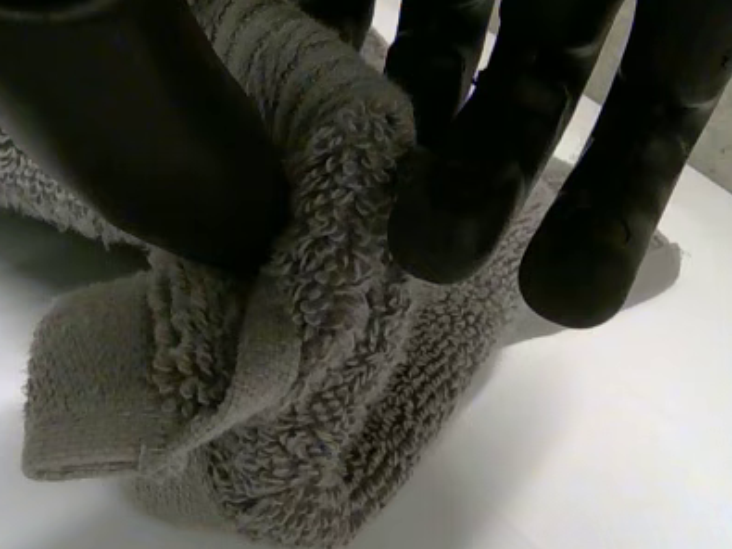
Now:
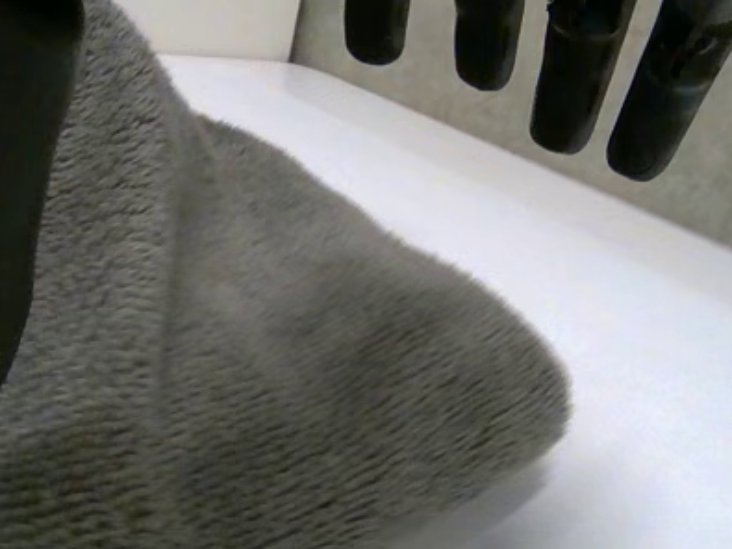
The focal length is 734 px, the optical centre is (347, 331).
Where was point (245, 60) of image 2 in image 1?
out of view
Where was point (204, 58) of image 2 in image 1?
out of view
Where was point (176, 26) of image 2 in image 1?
out of view
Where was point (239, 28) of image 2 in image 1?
out of view
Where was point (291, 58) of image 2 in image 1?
out of view
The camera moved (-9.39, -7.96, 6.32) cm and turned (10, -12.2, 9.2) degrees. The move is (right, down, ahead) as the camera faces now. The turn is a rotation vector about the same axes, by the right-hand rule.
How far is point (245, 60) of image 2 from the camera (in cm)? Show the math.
Match in image 1: out of view, so can't triangulate
Depth by eye ≈ 83.5 cm
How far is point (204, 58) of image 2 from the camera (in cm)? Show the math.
Match in image 1: out of view, so can't triangulate
Depth by eye ≈ 80.0 cm
